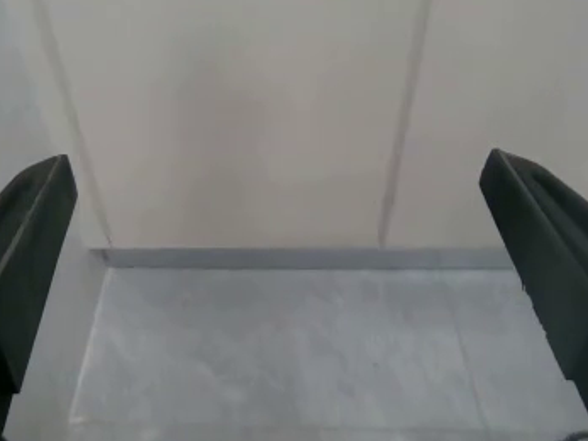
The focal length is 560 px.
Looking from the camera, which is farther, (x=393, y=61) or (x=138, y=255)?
(x=138, y=255)

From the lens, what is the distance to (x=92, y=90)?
2.081 feet

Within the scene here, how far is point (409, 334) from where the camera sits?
90.3 centimetres

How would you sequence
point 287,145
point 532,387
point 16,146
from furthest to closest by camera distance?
point 532,387
point 287,145
point 16,146

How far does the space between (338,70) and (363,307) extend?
0.441 meters

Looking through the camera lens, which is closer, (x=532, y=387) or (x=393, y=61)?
(x=393, y=61)

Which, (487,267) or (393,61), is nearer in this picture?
(393,61)

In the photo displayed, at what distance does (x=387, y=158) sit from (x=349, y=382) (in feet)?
1.127

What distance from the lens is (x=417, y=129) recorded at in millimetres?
702

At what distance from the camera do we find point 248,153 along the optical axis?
2.345 ft

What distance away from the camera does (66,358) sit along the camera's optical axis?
78.2 cm

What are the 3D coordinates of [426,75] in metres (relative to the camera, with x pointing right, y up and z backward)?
(0.152, 0.169, -0.645)

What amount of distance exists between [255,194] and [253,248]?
11.6 cm

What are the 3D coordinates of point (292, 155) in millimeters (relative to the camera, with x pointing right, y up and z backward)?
(-3, 87, -721)

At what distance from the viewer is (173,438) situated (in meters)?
0.776

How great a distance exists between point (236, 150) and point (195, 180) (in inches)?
3.07

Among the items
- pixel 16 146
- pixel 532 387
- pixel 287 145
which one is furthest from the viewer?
pixel 532 387

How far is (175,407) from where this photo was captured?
80.5 cm

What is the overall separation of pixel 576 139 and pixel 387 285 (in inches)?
14.87

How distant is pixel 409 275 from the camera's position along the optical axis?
984mm

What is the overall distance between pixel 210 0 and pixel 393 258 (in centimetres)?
56.5

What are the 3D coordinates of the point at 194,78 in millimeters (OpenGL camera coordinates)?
(-118, 167, -631)

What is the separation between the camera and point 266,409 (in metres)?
0.809
